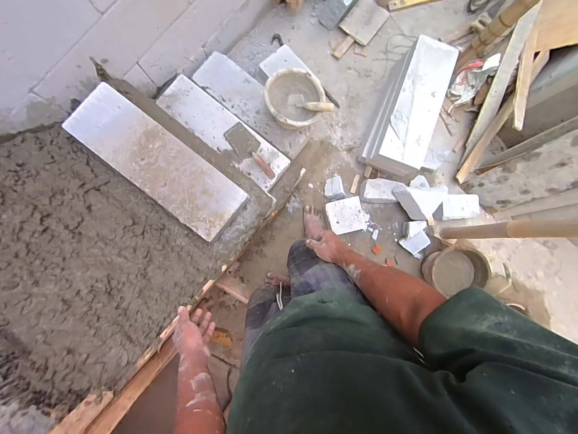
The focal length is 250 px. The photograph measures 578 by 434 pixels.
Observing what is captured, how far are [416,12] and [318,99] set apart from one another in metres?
1.127

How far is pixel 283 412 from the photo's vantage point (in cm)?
30.2

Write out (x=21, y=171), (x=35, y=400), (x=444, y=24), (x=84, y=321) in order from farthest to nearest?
(x=444, y=24)
(x=21, y=171)
(x=84, y=321)
(x=35, y=400)

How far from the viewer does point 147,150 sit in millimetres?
845

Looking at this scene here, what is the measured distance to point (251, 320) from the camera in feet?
2.368

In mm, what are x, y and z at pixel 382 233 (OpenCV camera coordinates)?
(534, 96, 1454)

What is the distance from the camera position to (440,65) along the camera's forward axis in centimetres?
124.1

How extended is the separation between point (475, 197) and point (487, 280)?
45.0cm

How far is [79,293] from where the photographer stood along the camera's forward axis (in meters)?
0.651

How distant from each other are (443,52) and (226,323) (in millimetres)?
1772

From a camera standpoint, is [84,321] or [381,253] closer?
[84,321]

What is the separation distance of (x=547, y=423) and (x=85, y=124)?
3.837ft

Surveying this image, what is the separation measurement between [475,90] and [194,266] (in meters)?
1.814

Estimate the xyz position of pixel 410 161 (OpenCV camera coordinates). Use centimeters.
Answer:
(55.9, -25.4, 117.4)

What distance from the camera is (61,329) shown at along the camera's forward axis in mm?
599

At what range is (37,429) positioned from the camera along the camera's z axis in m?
0.457

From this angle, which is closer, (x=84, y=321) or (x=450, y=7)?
(x=84, y=321)

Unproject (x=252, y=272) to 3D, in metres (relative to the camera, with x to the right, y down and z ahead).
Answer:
(-0.203, 0.303, 1.402)

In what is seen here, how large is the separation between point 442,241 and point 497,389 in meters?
1.503

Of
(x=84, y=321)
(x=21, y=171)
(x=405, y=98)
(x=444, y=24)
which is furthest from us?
(x=444, y=24)

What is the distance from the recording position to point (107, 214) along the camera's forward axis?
0.825 metres

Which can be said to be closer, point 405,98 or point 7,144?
point 7,144

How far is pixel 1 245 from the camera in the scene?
642mm
